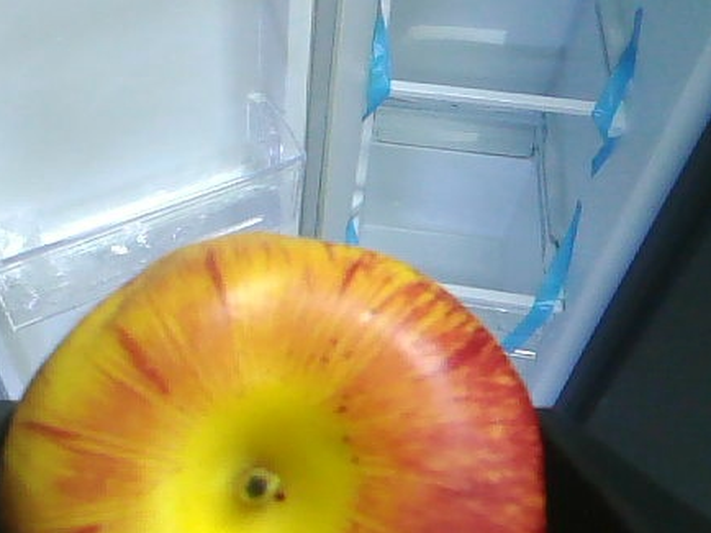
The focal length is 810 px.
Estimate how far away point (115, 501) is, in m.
0.09
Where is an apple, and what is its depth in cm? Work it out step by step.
Location: (271, 474)
Opposite edges: (4, 456), (541, 456)
Size in pixels = 541 - 4 = 537 px
True size ~ 6.5 cm
Distance = focal length * true size / size in pixels = 810 * 6.5 / 537 = 9.8 cm
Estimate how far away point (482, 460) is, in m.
0.09
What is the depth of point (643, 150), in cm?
88.0
